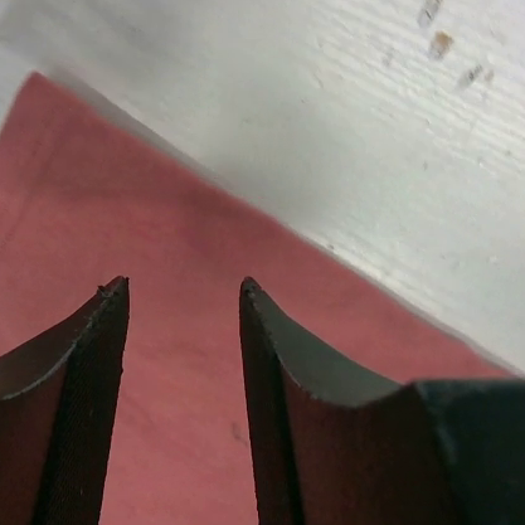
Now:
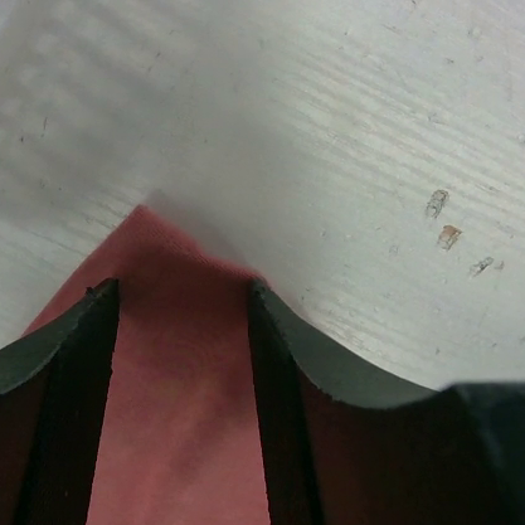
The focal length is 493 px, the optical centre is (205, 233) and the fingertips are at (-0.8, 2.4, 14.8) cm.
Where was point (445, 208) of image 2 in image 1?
[438, 14]
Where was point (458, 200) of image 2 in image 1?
[451, 6]
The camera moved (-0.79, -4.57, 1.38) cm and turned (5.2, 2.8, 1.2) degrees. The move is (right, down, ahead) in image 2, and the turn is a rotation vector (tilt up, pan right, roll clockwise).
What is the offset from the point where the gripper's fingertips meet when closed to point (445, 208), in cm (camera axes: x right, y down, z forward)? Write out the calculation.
Match in image 1: (438, 14)
Lens distortion: small
Without the rotation = (438, 14) rotated by (-5.2, -2.8, -1.2) degrees = (398, 65)
Shift in y = 65 - 208 = -143 px
Pixels from centre = 65 - 233 = -168 px
Depth = (focal length * move down - pixels from centre * move ahead) / shift = (493 * (-4.57) - (-168) * 1.38) / (-143) = (-2253.01 - (-231.84)) / (-143) = -2021.17 / (-143) = 14.1 cm
Right of the camera = (x - centre x) * depth / focal length = (445 - 205) * 14.1 / 493 = 6.9 cm
Down from the camera = (y - centre y) * depth / focal length = (208 - 233) * 14.1 / 493 = -0.7 cm
Offset = (right, down, depth) - fingertips = (6.9, -0.7, 14.1) - (-0.8, 2.4, 14.8) = (7.7, -3.1, -0.7) cm
Would the fingertips close on that exact spot? no
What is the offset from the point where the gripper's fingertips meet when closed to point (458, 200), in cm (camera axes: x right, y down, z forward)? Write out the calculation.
Match in image 1: (451, 6)
Lens distortion: small
Without the rotation = (451, 6) rotated by (-5.2, -2.8, -1.2) degrees = (409, 58)
Shift in y = 58 - 200 = -142 px
Pixels from centre = 58 - 233 = -175 px
Depth = (focal length * move down - pixels from centre * move ahead) / shift = (493 * (-4.57) - (-175) * 1.38) / (-142) = (-2253.01 - (-241.5)) / (-142) = -2011.51 / (-142) = 14.2 cm
Right of the camera = (x - centre x) * depth / focal length = (458 - 205) * 14.2 / 493 = 7.3 cm
Down from the camera = (y - centre y) * depth / focal length = (200 - 233) * 14.2 / 493 = -1.0 cm
Offset = (right, down, depth) - fingertips = (7.3, -1.0, 14.2) - (-0.8, 2.4, 14.8) = (8.1, -3.4, -0.6) cm
Would the fingertips close on that exact spot? no
